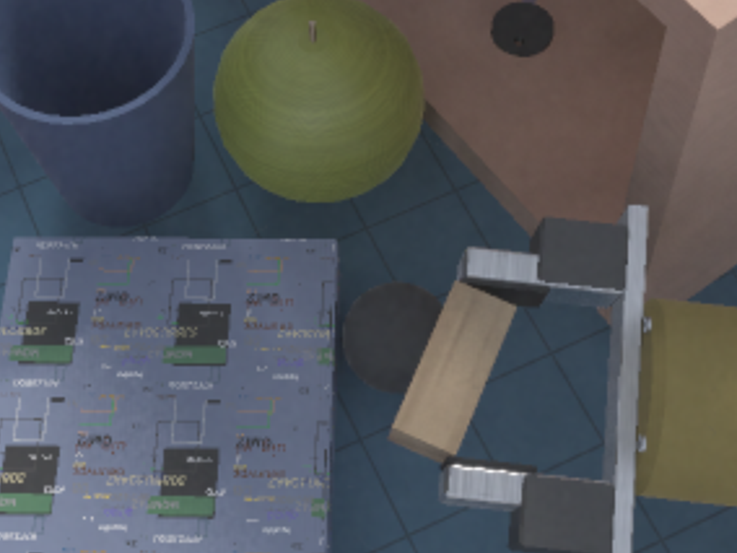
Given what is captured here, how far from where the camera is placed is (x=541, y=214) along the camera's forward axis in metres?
0.562

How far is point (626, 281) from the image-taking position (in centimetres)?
44.3

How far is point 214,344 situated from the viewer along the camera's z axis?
528 mm

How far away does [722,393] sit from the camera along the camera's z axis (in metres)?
0.417

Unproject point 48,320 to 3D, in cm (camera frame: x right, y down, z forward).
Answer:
(-11.5, 1.6, 53.4)

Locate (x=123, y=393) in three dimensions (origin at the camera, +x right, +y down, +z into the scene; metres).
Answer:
(-0.085, 0.040, 0.520)

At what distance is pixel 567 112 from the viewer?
583 millimetres

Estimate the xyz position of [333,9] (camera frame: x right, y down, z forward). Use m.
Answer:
(-0.013, -0.098, 0.541)

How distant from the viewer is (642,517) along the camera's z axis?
52.4 centimetres

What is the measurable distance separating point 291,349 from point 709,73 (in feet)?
0.621

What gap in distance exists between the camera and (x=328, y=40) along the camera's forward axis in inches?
20.90

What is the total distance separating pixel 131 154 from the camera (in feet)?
1.727

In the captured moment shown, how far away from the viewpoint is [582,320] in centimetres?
55.9
